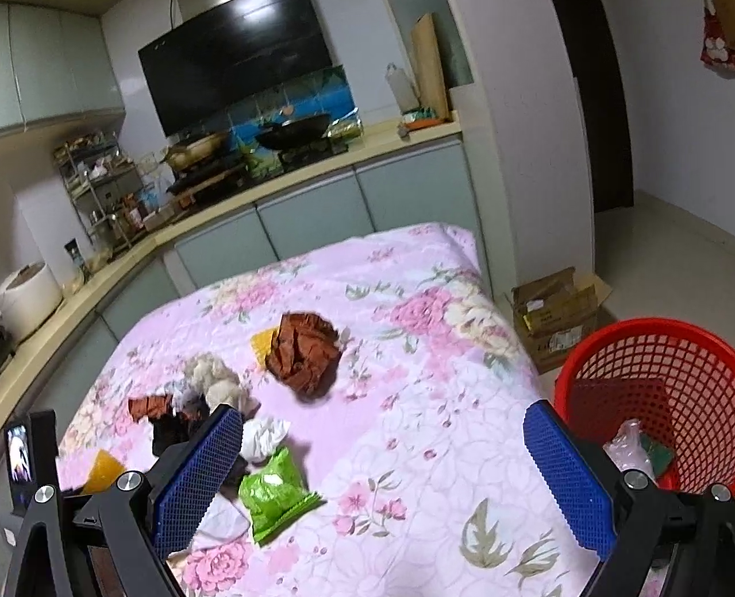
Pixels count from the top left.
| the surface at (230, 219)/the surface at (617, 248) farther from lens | the surface at (617, 248) |
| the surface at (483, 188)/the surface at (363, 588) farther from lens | the surface at (483, 188) |
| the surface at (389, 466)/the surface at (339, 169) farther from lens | the surface at (339, 169) |
